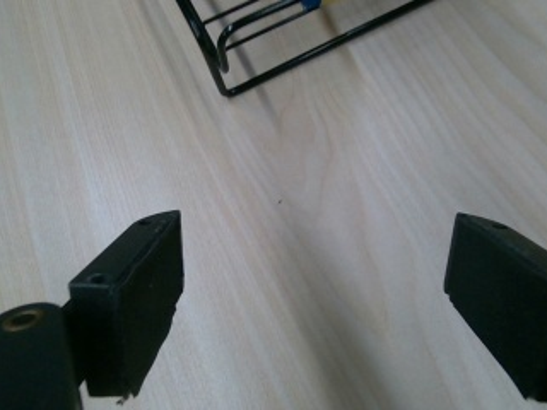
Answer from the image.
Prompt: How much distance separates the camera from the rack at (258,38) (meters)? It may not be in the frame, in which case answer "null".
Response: 0.203

